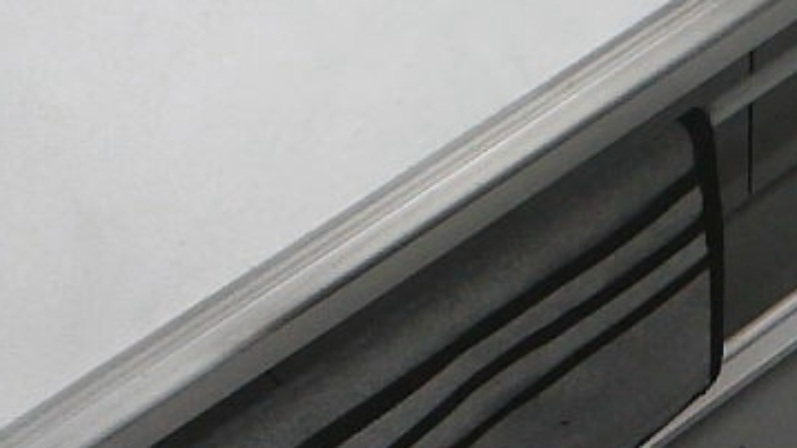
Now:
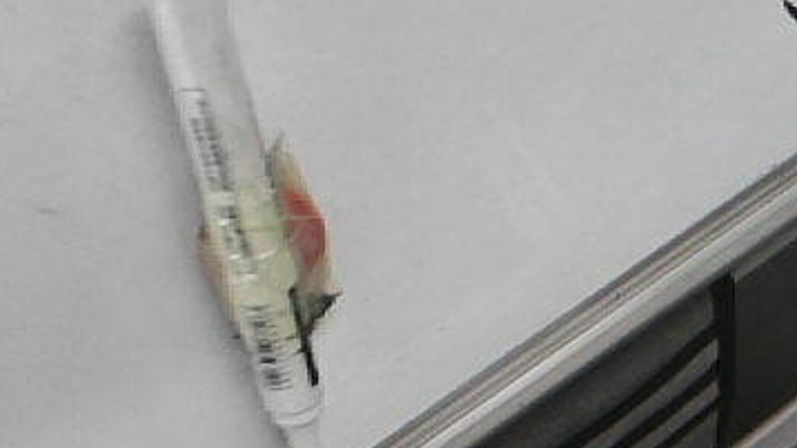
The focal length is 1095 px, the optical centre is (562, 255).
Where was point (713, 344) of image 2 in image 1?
[695, 192]
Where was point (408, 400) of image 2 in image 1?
[370, 173]
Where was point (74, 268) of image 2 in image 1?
[50, 13]
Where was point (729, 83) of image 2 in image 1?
out of view
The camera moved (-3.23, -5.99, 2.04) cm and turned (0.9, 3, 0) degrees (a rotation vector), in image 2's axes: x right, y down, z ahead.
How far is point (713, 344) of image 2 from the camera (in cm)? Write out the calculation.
Match in image 1: (695, 192)
Lens distortion: small
Without the rotation = (695, 192) rotated by (-0.9, -3, 0) degrees = (637, 210)
Parallax in y = 210 − 344 = -134 px
Pixels from centre = 210 − 255 = -45 px
Depth = (focal length × move down − pixels from centre × move ahead) ÷ parallax = (1095 × (-5.99) − (-45) × 2.04) ÷ (-134) = (-6559.05 − (-91.8)) ÷ (-134) = -6467.25 ÷ (-134) = 48.3 cm
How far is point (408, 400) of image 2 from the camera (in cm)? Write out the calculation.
Match in image 1: (370, 173)
Lens distortion: small
Without the rotation = (370, 173) rotated by (-0.9, -3, 0) degrees = (311, 190)
Parallax in y = 190 − 400 = -210 px
Pixels from centre = 190 − 255 = -65 px
Depth = (focal length × move down − pixels from centre × move ahead) ÷ parallax = (1095 × (-5.99) − (-65) × 2.04) ÷ (-210) = (-6559.05 − (-132.6)) ÷ (-210) = -6426.45 ÷ (-210) = 30.6 cm
